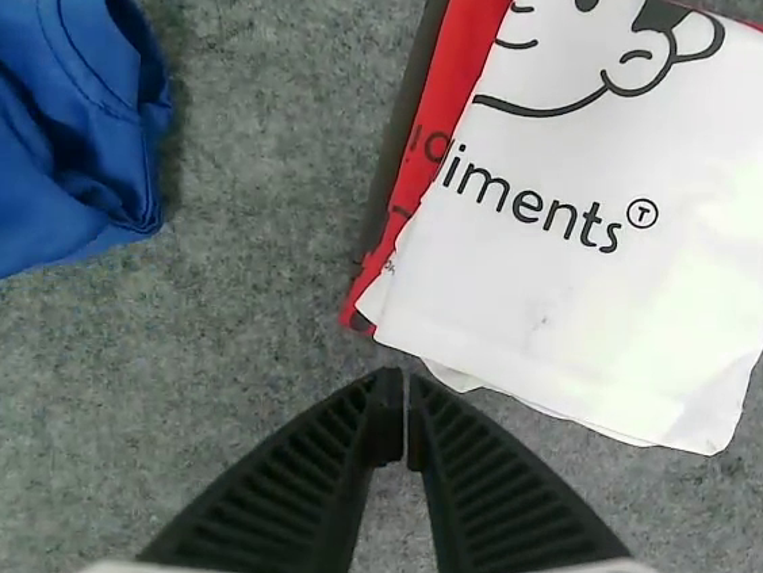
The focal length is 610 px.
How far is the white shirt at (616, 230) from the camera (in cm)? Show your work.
Real size ≈ 15.9 cm
Endpoints: (529, 401), (725, 19)
Apparent size = √((725 − 529)² + (401 − 19)²) = 429 px
Distance from the camera = focal length × real size ÷ apparent size = 610 × 15.9 ÷ 429 = 22.6 cm
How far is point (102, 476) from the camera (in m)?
0.264
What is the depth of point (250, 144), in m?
0.262
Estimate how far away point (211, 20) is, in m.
0.255
